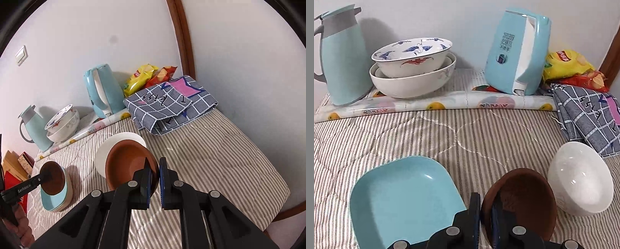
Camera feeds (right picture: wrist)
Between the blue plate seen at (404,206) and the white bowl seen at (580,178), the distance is 28 centimetres.
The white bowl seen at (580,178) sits 23 centimetres from the camera.
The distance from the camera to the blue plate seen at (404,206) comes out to 19 centimetres.
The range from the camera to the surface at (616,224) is 18 centimetres.
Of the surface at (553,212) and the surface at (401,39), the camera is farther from the surface at (401,39).
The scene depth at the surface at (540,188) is 12 centimetres.
